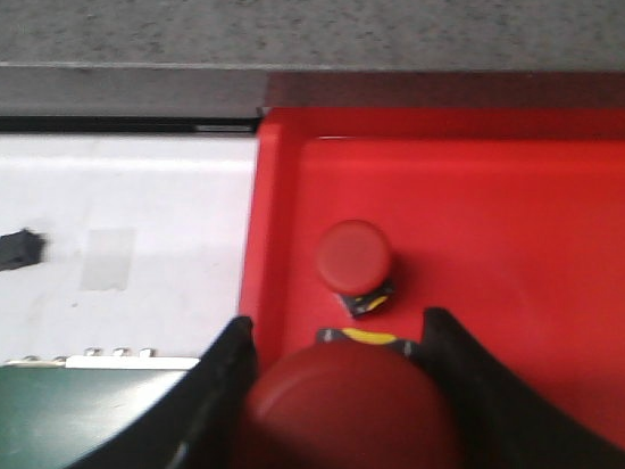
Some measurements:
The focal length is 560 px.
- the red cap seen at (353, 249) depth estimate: 11 in
